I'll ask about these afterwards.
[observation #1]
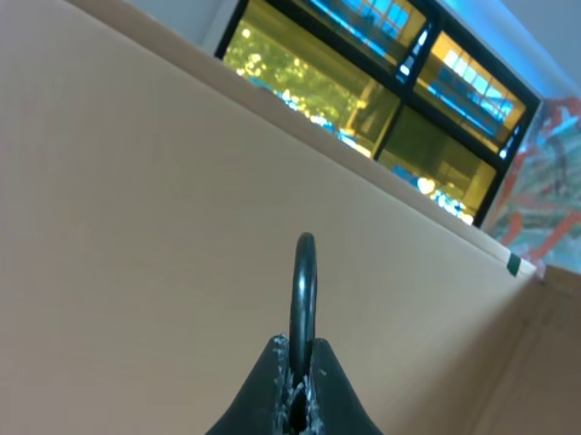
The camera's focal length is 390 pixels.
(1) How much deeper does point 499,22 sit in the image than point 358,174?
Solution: 174.5 cm
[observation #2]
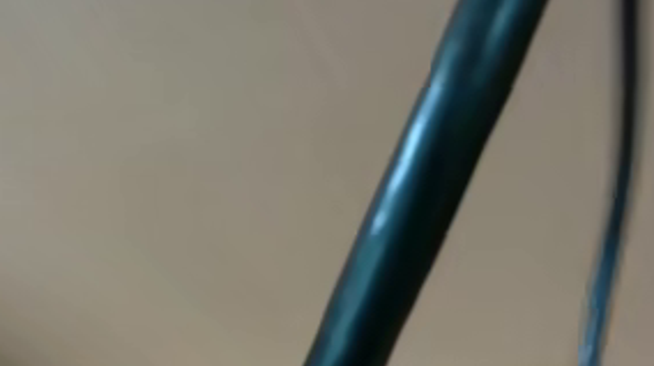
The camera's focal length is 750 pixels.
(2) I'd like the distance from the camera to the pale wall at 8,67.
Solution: 50.6 cm
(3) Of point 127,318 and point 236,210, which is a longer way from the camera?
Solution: point 127,318
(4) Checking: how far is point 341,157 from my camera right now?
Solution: 49.7 cm
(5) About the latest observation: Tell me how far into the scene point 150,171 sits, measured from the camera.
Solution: 55.7 cm
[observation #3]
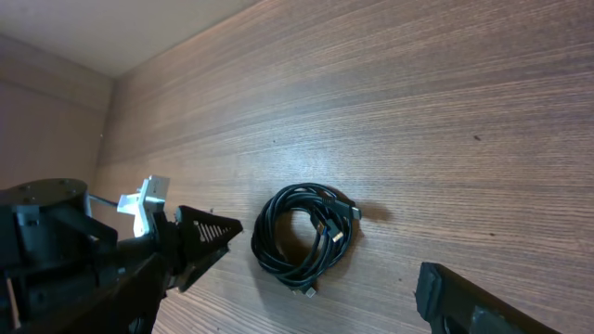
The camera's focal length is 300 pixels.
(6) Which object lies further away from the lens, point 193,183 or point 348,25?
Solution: point 193,183
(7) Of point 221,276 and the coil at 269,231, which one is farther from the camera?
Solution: point 221,276
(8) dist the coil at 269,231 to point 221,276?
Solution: 13.9 cm
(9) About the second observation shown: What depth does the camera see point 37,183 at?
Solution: 60.4 cm
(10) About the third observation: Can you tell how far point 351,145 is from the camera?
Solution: 36.4 cm
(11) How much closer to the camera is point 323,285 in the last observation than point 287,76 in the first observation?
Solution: 205.6 cm
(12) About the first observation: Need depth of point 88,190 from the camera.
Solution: 45.3 cm
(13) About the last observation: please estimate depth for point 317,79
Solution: 41.6 cm
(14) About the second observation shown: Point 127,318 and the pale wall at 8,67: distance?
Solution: 33.4 cm
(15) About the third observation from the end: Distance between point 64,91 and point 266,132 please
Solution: 24.0 cm
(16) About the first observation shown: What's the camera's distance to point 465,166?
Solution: 300.2 cm
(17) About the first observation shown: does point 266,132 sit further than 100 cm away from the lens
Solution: no
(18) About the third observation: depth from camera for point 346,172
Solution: 36.2 cm
